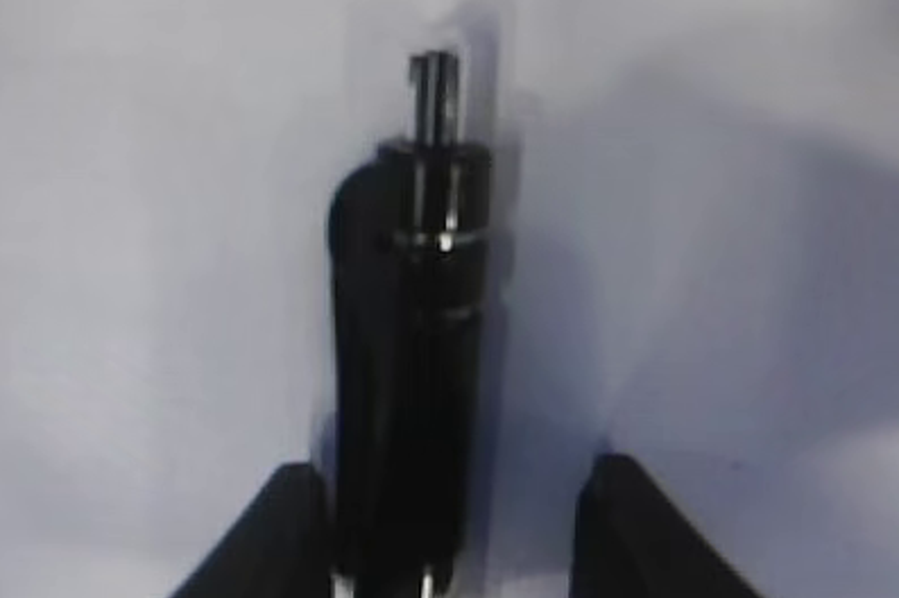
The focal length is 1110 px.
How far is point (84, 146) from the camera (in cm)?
11.7
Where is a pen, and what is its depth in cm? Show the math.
Location: (411, 214)
Opposite edges: (339, 446), (470, 451)
Span in pixels = sqrt((470 - 339)^2 + (451 - 446)^2) = 131 px
Physical span ≈ 1.3 cm
Distance from the camera = focal length * physical span / span in pixels = 1110 * 1.3 / 131 = 11.0 cm
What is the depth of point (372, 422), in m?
0.11
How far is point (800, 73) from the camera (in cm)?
10.5
